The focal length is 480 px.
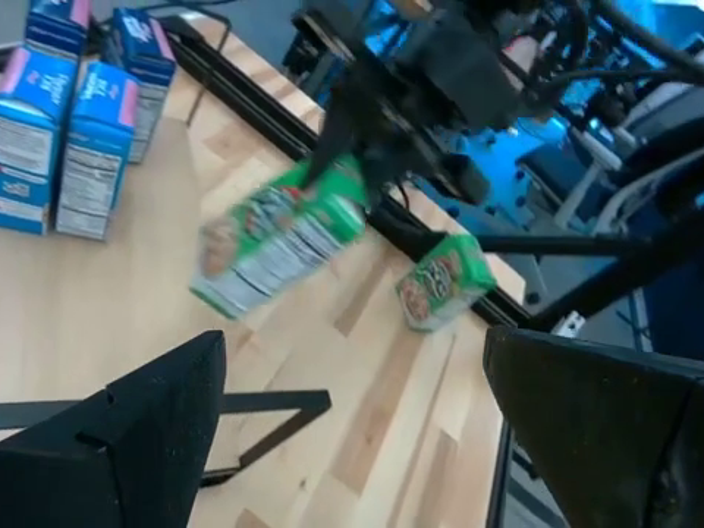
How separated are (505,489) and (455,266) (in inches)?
10.56

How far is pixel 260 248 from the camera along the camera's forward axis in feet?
1.032

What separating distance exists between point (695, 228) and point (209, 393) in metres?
0.642

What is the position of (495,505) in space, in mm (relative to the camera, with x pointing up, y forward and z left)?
(-272, 543, -160)

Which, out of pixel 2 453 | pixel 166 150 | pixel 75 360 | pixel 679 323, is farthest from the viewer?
pixel 679 323

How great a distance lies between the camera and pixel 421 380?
0.608 m

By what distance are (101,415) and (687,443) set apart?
0.074 meters

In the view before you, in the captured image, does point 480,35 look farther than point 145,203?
No

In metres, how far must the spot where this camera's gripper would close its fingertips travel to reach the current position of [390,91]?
0.237

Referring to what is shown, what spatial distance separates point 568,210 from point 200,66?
2050 millimetres

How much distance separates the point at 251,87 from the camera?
0.759 meters

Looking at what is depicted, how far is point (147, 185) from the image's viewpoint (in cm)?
47.2

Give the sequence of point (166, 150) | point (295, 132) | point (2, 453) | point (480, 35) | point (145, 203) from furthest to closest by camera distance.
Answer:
1. point (295, 132)
2. point (166, 150)
3. point (145, 203)
4. point (480, 35)
5. point (2, 453)

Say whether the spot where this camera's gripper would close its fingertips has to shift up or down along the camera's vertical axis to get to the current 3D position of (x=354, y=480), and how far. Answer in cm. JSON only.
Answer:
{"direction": "down", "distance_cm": 19.4}

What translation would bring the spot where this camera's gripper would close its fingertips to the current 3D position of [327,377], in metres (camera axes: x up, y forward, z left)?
(-0.106, 0.417, 0.028)

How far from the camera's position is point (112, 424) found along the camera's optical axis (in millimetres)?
61

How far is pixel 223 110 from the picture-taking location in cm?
71.9

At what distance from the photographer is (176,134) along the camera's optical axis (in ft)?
1.790

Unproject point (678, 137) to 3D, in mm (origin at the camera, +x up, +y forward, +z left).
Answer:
(548, 2170, -1404)

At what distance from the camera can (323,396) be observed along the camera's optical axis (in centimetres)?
27.8

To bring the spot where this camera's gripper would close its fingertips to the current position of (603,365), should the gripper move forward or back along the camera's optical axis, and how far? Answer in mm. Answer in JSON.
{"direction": "back", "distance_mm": 33}

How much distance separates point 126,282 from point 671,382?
1.328 feet

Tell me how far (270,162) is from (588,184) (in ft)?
6.515

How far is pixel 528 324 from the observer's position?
74.9 centimetres

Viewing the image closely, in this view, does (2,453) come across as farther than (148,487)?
No

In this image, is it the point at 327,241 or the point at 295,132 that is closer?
the point at 327,241

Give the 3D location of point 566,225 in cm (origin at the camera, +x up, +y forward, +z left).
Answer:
(18.6, 237.2, -102.5)
